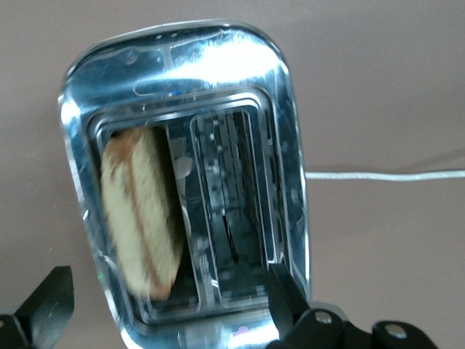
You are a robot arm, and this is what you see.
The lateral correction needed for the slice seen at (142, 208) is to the left.
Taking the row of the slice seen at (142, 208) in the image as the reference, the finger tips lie below it.
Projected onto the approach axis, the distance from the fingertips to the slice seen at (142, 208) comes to 29 millimetres.
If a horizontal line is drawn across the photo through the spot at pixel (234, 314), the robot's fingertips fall above it.
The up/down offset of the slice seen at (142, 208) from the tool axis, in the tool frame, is 23 millimetres up.
